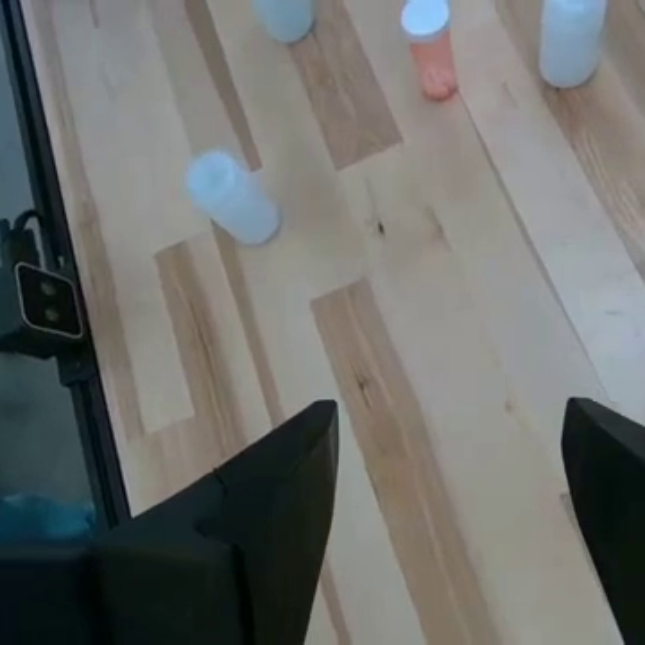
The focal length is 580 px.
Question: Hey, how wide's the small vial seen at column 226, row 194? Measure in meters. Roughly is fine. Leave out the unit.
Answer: 0.03

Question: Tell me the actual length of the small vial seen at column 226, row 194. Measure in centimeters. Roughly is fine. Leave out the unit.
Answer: 6

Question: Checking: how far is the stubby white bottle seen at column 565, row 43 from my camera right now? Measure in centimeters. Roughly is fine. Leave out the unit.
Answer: 31

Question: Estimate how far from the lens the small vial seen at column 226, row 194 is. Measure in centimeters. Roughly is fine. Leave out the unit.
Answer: 31

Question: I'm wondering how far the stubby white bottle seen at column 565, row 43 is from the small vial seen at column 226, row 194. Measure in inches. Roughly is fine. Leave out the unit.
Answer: 8

